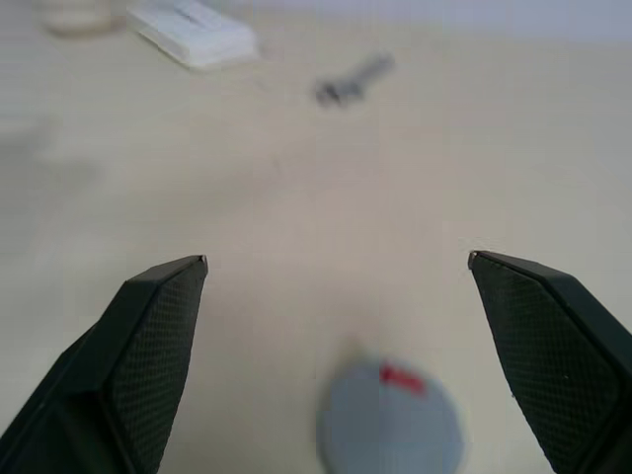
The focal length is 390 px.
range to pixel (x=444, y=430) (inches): 5
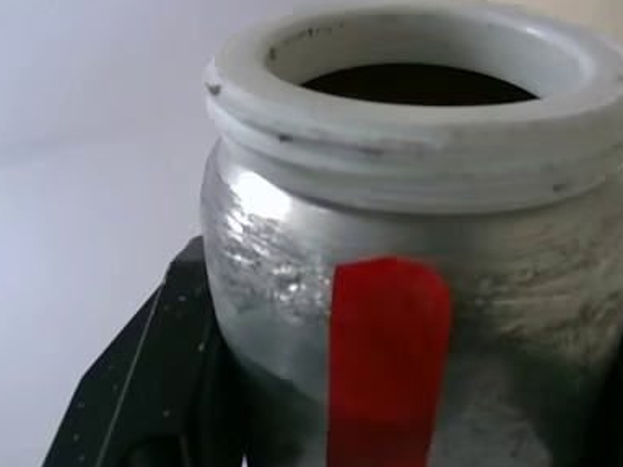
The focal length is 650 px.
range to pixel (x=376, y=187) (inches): 2
